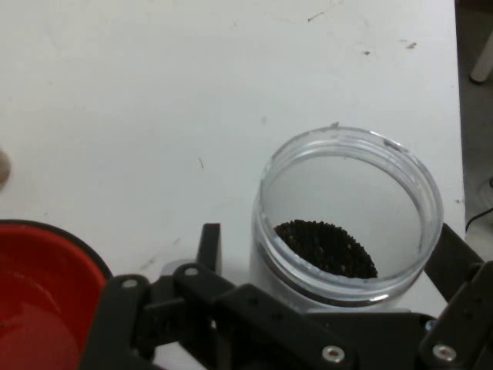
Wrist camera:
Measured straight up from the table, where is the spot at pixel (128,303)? About 19.0 cm
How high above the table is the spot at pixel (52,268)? About 4.0 cm
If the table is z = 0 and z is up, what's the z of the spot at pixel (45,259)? About 4.6 cm
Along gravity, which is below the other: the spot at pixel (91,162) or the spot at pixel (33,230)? The spot at pixel (91,162)
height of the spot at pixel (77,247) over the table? About 6.0 cm
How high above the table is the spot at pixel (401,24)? About 0.0 cm
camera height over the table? About 30.9 cm
